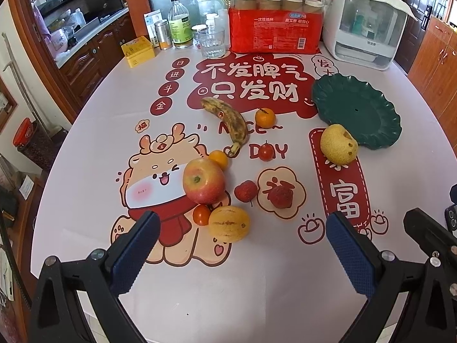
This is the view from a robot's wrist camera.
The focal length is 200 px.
Length of the straight line joining the red apple @ [204, 180] and the printed tablecloth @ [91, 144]? Give it in mm.
335 mm
Please work out how wide the strawberry is. Give it in mm.
35 mm
Is the breadth of the small orange smaller than 21 mm? Return a boolean.
False
Judging from the image, how far is the spotted banana @ [228, 122] from the cherry tomato @ [266, 151]? Give it in mm.
91 mm
How much is the width of the red apple? Give it in mm.
62 mm
